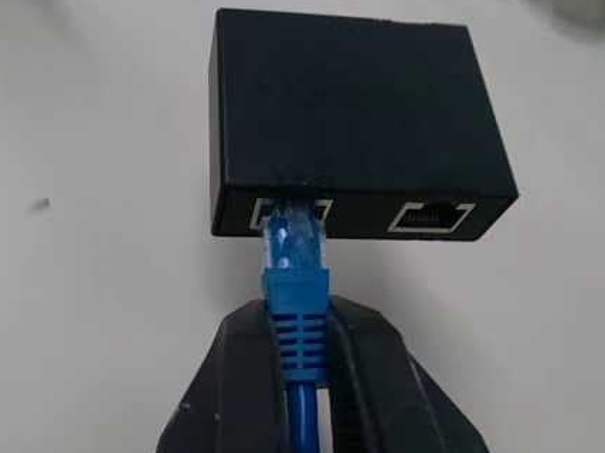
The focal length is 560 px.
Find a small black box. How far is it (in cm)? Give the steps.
Pixel: (353, 119)
Edges: (210, 122), (498, 128)
Size in the image = sqrt((498 - 210)^2 + (128 - 122)^2) = 288 px
True size ≈ 5.8 cm
Distance from the camera = focal length * true size / size in the image = 560 * 5.8 / 288 = 11.3 cm
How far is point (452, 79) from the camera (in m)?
0.11
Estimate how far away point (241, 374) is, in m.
0.07
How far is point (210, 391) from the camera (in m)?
0.07
